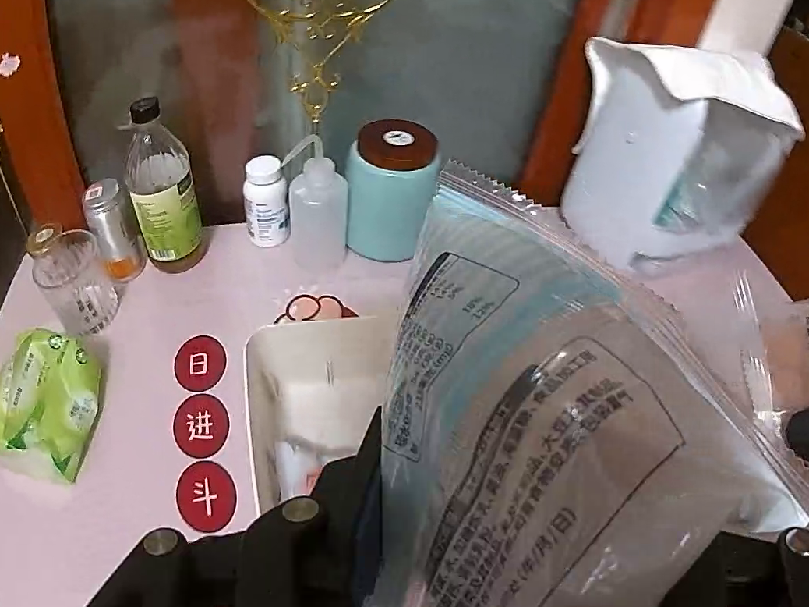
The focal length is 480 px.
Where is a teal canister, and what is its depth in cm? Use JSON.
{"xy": [392, 162], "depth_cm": 45.8}
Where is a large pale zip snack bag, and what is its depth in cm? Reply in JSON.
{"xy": [565, 454], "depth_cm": 6.5}
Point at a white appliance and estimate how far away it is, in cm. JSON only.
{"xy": [687, 137], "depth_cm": 42.5}
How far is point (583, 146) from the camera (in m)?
0.57
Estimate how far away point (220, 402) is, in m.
0.38
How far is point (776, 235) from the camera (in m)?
1.86
